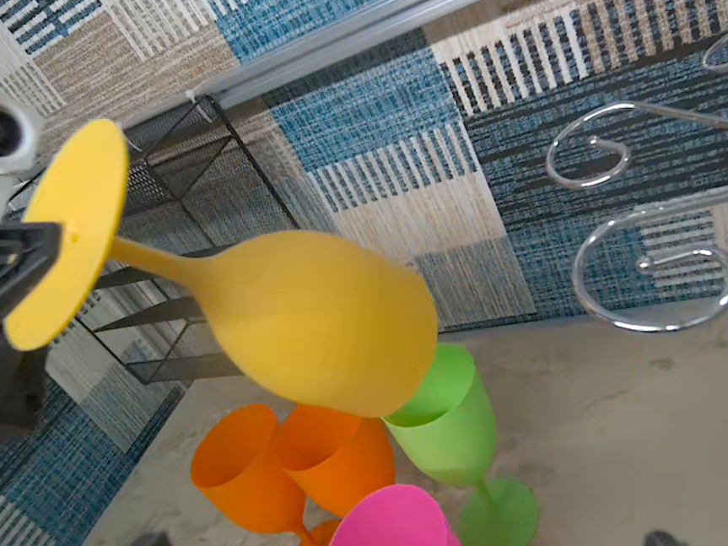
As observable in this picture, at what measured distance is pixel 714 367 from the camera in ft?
1.715

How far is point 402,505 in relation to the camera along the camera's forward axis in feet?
1.277

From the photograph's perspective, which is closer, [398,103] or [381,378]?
[381,378]

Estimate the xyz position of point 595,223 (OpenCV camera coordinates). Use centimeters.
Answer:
(25.8, -5.2, 61.1)

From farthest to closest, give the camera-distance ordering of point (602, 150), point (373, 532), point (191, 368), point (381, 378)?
point (191, 368), point (602, 150), point (373, 532), point (381, 378)

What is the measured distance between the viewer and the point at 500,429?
596 millimetres

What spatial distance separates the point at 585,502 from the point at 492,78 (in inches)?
14.91

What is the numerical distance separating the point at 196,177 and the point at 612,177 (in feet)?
1.404

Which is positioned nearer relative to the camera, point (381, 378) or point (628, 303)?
point (381, 378)

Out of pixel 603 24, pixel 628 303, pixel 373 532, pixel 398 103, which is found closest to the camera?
pixel 373 532

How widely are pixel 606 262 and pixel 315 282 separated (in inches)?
20.36

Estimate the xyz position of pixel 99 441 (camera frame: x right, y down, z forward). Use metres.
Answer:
(-0.403, 0.241, 0.923)

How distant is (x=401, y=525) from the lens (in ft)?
1.300

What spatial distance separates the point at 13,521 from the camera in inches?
32.13

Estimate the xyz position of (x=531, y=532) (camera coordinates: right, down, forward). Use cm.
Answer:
(14.8, 20.9, 49.3)

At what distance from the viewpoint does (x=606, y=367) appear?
1.921 ft

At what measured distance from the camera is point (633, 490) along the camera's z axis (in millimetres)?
476

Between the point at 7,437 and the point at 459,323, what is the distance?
0.581 m

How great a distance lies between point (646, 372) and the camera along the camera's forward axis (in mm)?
557

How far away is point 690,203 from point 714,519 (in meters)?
0.265

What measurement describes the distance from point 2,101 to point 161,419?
0.812 metres

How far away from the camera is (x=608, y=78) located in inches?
20.33

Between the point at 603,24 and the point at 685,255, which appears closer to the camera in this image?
the point at 603,24
